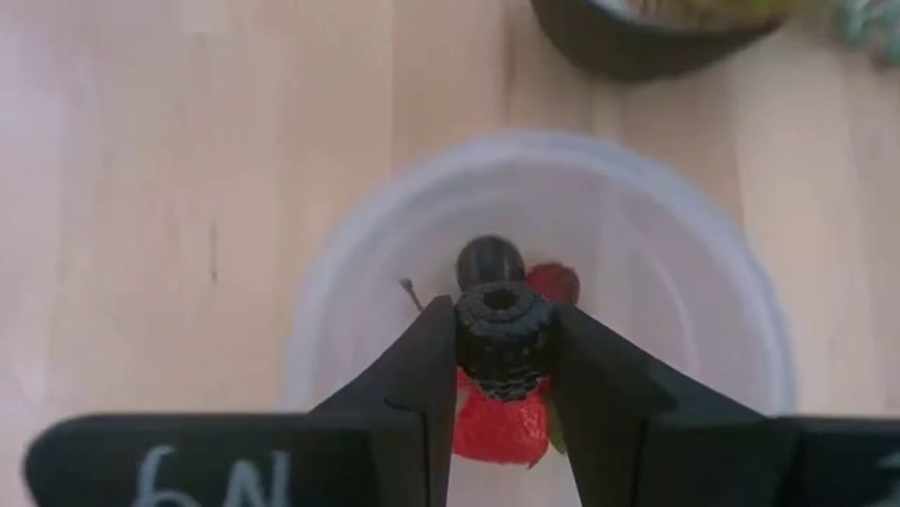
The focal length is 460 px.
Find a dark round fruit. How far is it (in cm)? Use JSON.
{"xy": [504, 314], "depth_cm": 9.3}
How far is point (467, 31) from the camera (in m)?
0.190
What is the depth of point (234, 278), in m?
0.182
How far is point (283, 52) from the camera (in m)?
0.191
